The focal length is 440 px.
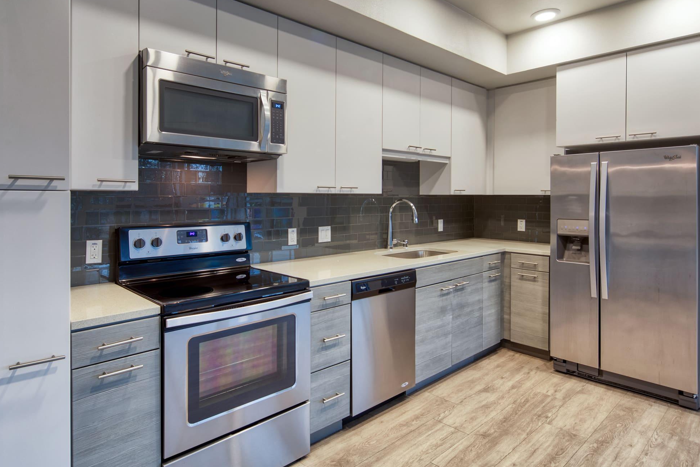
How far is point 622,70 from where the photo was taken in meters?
3.23

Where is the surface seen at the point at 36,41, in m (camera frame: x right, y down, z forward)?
(-0.99, -0.60, 1.31)

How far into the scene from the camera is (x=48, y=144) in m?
1.34

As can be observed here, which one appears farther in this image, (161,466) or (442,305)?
(442,305)

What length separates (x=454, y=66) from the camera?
3.43 meters

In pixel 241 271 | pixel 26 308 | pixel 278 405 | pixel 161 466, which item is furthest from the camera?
pixel 241 271

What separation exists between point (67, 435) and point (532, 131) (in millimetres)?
3887

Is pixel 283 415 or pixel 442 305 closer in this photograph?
pixel 283 415

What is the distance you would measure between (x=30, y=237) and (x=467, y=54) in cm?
299

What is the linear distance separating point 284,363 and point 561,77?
3.05 m

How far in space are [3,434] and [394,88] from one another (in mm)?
2849

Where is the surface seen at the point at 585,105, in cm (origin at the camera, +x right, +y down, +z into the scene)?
(175, -96, 340)

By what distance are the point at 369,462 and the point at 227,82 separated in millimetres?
1957

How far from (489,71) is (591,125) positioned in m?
0.86

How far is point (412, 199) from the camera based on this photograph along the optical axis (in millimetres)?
3824

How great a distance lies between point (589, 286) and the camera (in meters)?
3.15

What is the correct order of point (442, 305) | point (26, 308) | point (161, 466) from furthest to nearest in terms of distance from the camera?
point (442, 305) > point (161, 466) > point (26, 308)

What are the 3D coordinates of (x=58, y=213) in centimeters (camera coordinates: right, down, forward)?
(-95, -7, 136)

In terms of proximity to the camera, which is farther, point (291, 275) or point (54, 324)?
point (291, 275)

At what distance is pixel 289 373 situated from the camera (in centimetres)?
204

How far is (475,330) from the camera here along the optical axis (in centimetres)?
340

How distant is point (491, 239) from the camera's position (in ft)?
14.7

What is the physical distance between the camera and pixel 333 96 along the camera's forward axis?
8.80ft
